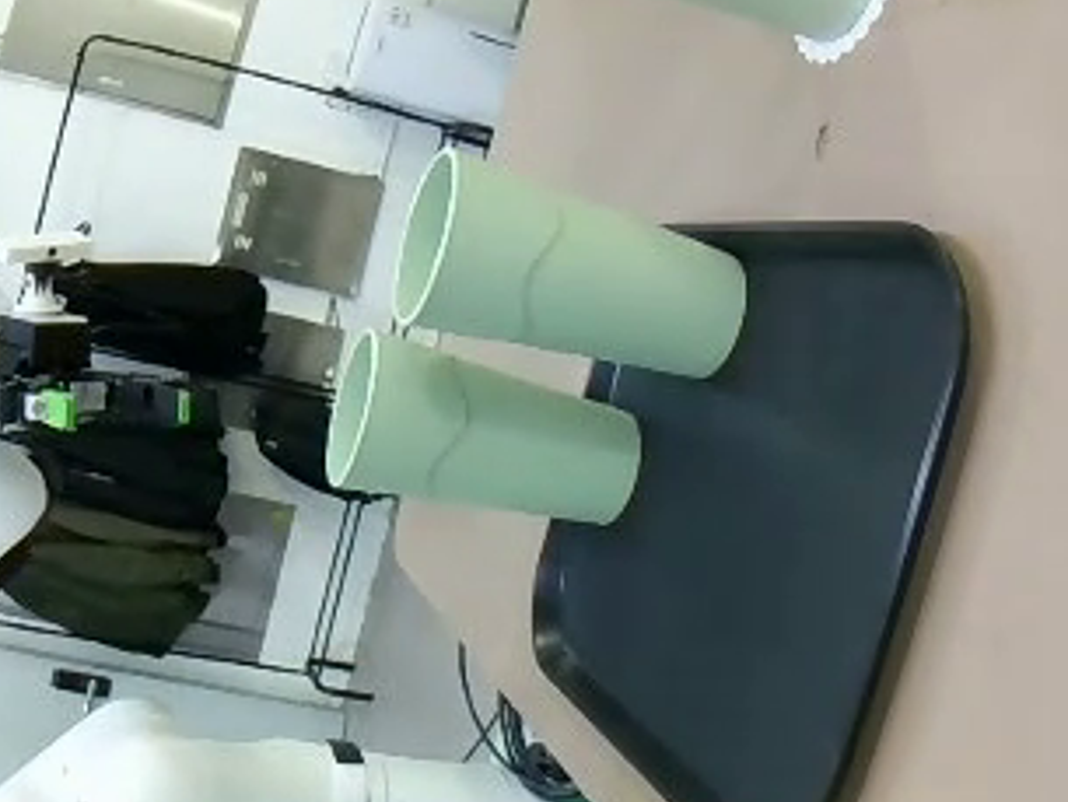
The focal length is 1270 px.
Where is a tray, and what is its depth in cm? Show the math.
Pixel: (719, 625)
Opposite edges: (668, 798), (819, 225)
Size in the image = sqrt((819 - 668)^2 + (798 - 225)^2) = 593 px
Actual size: about 26.6 cm
Distance from the camera = focal length * actual size / size in the image = 1270 * 26.6 / 593 = 57.0 cm
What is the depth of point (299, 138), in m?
4.257
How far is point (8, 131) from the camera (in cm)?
405.4
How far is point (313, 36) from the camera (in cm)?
418.7
